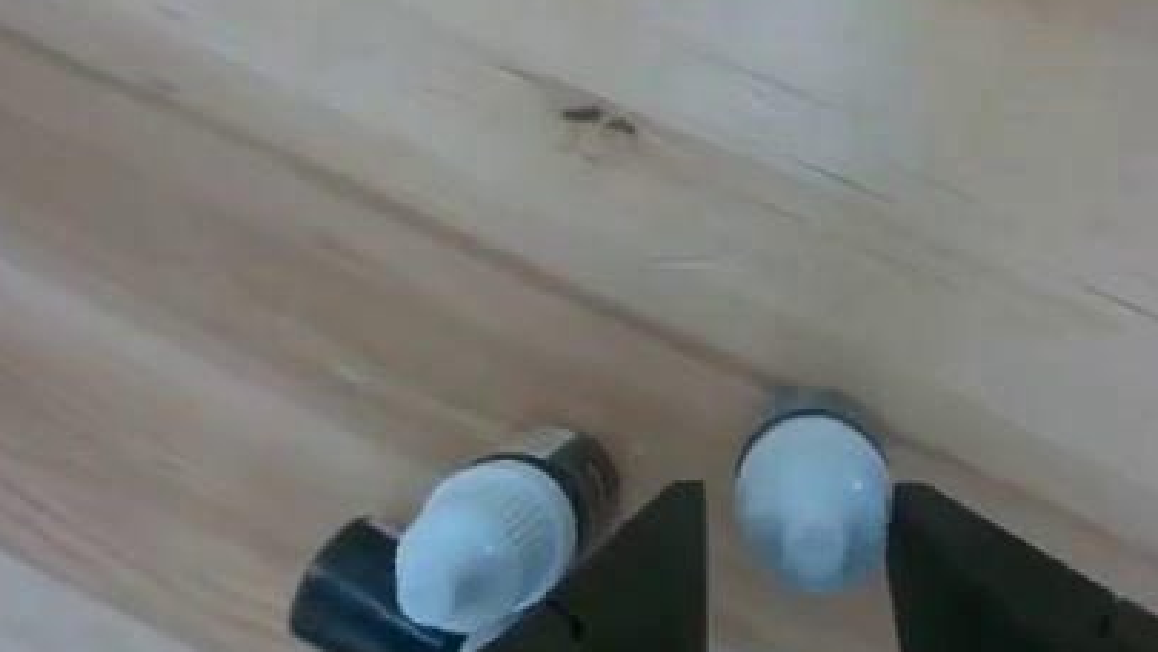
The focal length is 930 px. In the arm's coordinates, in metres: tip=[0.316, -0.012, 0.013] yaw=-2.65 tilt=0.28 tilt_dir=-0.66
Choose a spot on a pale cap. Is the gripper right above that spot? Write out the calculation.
Pale cap: at (810, 456)
Where the gripper would land: (798, 517)
Gap right in the image: about 0.001 m
Gap up in the image: about 0.006 m
Image right, in the arm's axes = (cos(yaw), sin(yaw)) = (cos(-2.65), sin(-2.65)) = (-0.882, -0.472)
Image up, in the arm's axes = (-sin(yaw), cos(yaw)) = (0.472, -0.882)
Move = gap right * image right + gap up * image up = 0.001 * (-0.882, -0.472) + 0.006 * (0.472, -0.882) = (0.002, -0.006) m
Target = tip + move = (0.316, -0.012) + (0.002, -0.006) = (0.318, -0.018) m
Distance to move = sqrt(0.002^2 + (-0.006)^2) = 0.006 m
Lined up (within 0.02 m)? 0.006 < 0.02, so yes
